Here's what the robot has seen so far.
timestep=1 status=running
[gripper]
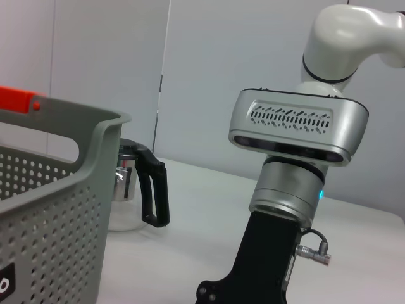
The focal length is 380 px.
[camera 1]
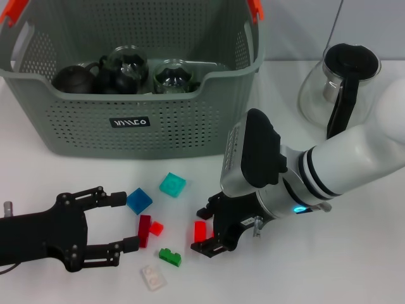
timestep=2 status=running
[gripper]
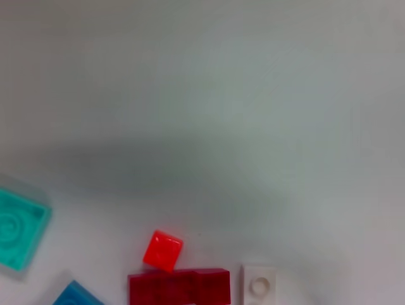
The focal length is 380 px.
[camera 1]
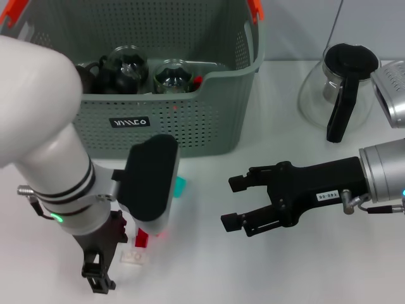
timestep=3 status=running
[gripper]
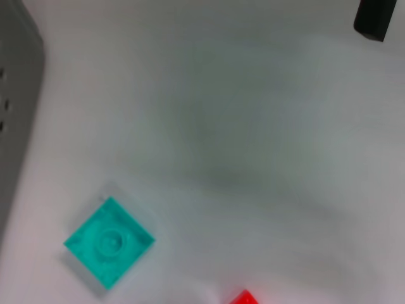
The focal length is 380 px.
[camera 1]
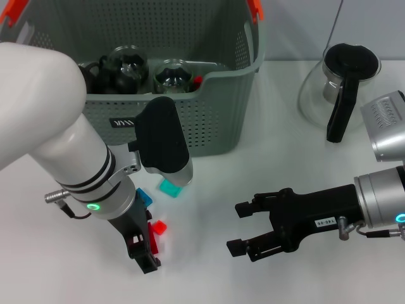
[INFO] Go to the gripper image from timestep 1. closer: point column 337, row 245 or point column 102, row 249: point column 102, row 249
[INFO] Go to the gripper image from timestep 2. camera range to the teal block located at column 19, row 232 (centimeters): 19.1
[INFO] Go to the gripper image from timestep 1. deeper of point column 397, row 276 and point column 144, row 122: point column 144, row 122
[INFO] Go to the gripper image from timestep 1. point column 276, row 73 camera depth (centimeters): 85.9
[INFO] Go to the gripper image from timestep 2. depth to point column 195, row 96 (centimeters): 20.6
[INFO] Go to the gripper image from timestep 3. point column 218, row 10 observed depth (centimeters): 23.0
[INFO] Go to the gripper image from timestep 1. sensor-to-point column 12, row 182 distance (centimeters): 42.7
